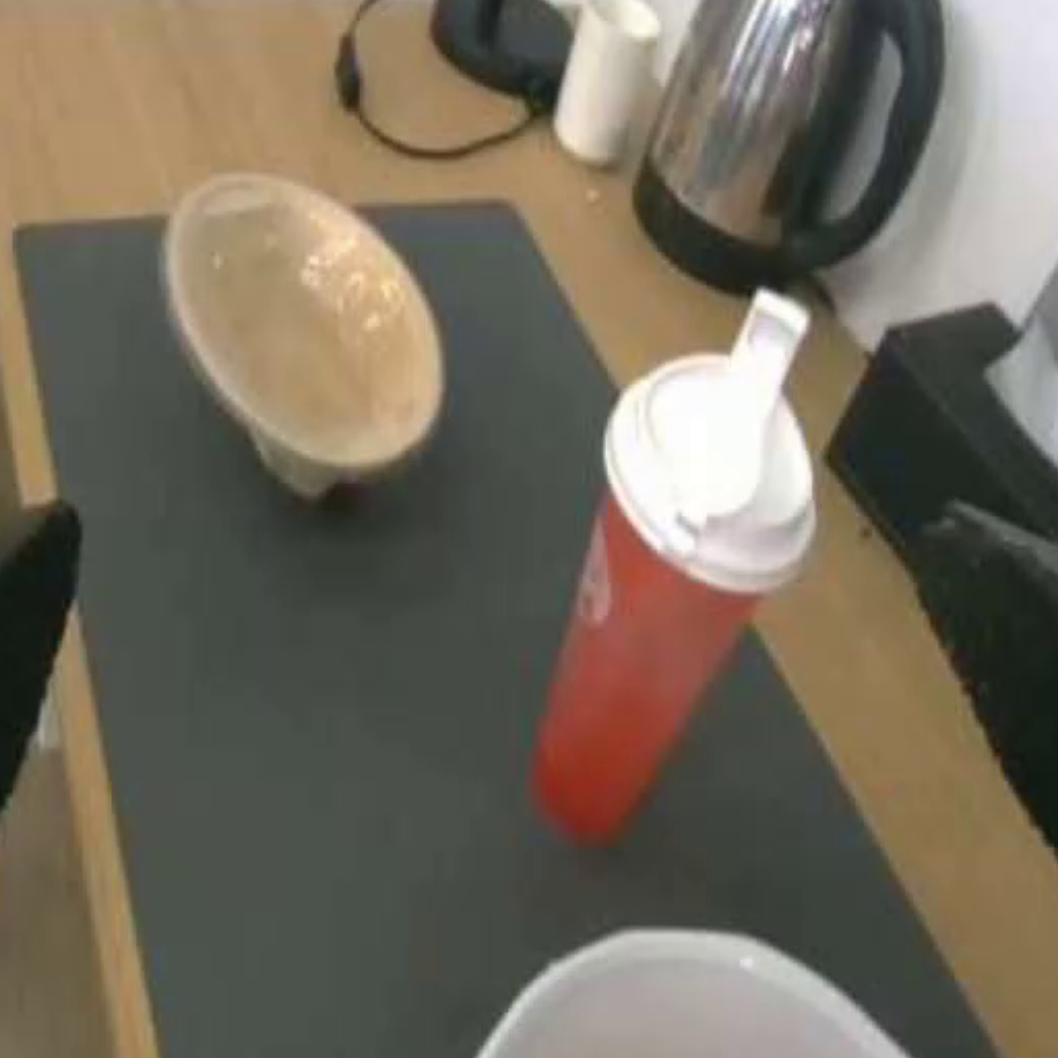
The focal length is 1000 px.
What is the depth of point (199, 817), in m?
0.479
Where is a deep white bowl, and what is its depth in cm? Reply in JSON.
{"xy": [699, 1050], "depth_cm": 41.5}
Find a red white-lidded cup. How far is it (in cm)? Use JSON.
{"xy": [666, 618], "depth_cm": 41.2}
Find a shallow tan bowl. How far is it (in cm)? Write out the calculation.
Position in the image: (306, 325)
Endpoints: (200, 185), (404, 458)
Apparent span = √((404 - 200)² + (458 - 185)²) = 341 px
Real span ≈ 20.7 cm
Depth = focal length · real span / apparent span = 1000 · 20.7 / 341 = 60.7 cm
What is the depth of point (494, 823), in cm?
51.5
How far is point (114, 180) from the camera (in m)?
0.739
